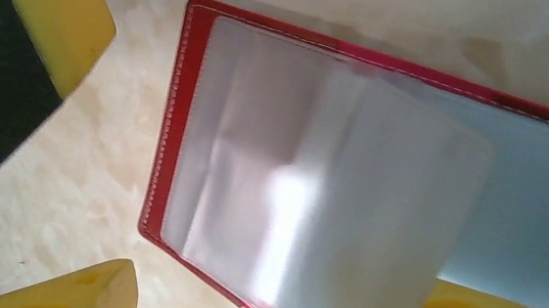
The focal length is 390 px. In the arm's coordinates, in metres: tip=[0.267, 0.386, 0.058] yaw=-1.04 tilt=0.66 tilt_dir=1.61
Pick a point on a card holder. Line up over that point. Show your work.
Card holder: at (169, 138)
Where the gripper would land: (316, 218)
Gap right in the picture ≈ -0.066 m
Gap up in the picture ≈ 0.022 m
Picture right, in the arm's axes = (cos(yaw), sin(yaw)) = (cos(-1.04), sin(-1.04)) = (0.506, -0.862)
Picture up, in the arm's axes = (-sin(yaw), cos(yaw)) = (0.862, 0.506)
Move = gap right × picture right + gap up × picture up = -0.066 × (0.506, -0.862) + 0.022 × (0.862, 0.506) = (-0.014, 0.068) m
Target = tip + move = (0.267, 0.386) + (-0.014, 0.068) = (0.253, 0.454) m
Distance to move = √((-0.014)² + 0.068²) = 0.069 m
Already lined up (within 0.02 m)? 0.069 ≥ 0.02, so no
